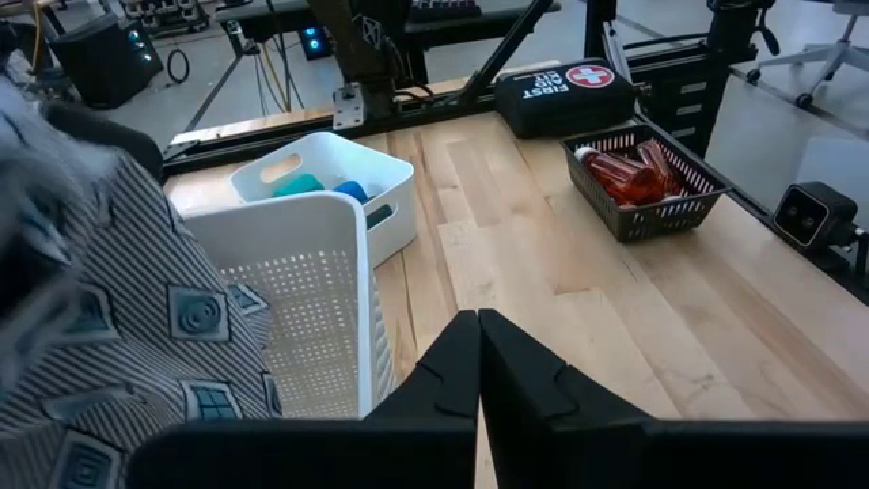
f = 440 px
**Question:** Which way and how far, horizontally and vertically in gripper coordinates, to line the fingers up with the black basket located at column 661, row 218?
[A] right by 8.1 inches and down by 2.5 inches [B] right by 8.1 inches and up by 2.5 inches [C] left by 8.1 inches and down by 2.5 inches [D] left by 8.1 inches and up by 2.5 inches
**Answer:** A

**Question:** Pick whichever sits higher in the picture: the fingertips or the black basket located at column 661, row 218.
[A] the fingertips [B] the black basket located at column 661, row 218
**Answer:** B

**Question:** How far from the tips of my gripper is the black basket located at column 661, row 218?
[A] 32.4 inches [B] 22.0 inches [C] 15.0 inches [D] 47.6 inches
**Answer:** C

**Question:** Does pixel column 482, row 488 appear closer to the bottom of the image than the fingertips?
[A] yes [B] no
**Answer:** A

